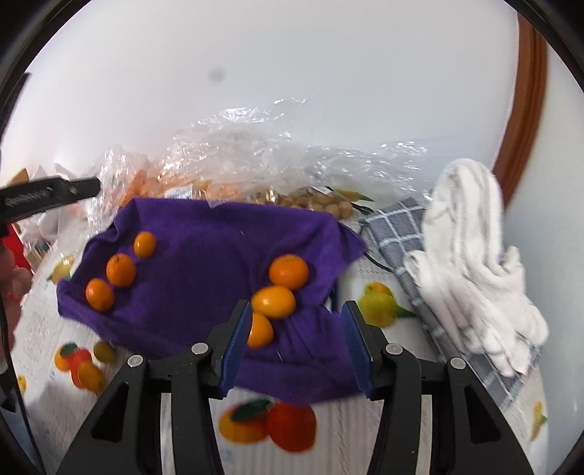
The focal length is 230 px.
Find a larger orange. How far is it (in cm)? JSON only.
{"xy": [288, 271], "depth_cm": 22.6}
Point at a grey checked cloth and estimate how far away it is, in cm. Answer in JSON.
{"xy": [394, 228], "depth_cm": 28.0}
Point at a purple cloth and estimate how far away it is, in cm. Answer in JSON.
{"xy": [211, 258], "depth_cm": 26.7}
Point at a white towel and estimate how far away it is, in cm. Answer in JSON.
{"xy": [473, 284], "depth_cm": 18.5}
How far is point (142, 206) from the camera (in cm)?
29.5
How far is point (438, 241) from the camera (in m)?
0.249
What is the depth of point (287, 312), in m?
0.206
